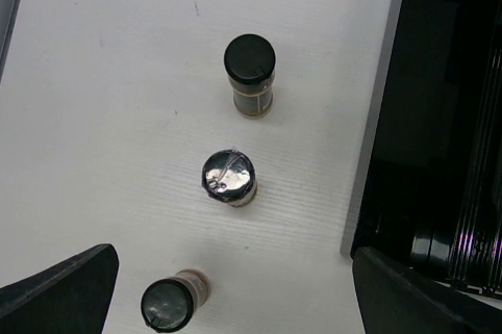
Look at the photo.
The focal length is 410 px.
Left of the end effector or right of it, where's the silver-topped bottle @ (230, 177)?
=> Left.
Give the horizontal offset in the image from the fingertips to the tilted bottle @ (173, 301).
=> Left 5.3 centimeters.
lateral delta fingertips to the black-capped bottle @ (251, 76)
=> Right 0.5 centimeters.
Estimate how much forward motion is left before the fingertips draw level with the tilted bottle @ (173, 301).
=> Roughly 5.8 centimeters.
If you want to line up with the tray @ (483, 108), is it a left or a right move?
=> Right.
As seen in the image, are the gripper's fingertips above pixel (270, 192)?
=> No.
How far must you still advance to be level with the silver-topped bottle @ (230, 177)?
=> Roughly 13.4 centimeters.
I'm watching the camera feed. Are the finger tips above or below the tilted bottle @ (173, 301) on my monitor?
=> Above.
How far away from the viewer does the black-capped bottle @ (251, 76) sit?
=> Roughly 31.6 centimeters.
